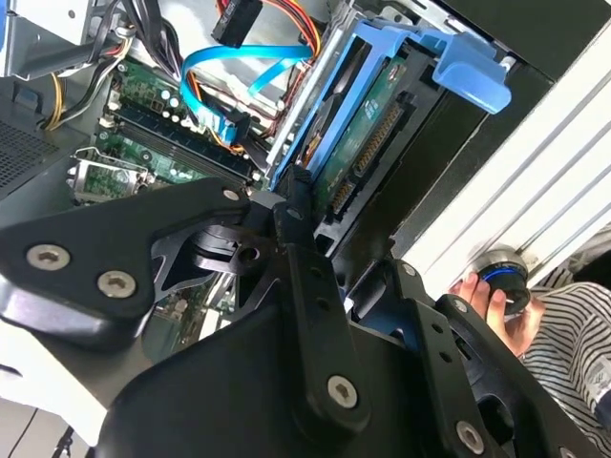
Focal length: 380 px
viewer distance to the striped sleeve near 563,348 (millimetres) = 736
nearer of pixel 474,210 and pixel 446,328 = pixel 446,328
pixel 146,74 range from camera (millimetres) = 339
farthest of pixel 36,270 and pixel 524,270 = pixel 524,270
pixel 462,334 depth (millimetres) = 108
